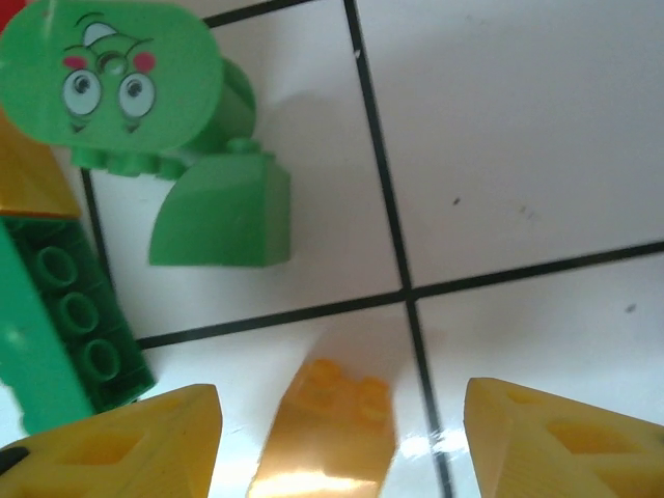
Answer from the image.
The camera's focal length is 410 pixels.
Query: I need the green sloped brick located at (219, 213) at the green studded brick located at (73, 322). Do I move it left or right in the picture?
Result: Left.
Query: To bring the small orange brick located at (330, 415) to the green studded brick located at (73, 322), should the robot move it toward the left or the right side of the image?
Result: Left.
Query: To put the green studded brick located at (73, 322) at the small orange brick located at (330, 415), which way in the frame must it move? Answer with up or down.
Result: Down.
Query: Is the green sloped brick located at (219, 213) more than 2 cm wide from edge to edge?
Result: Yep.
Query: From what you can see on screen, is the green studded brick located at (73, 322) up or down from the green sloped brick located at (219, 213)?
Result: Down.
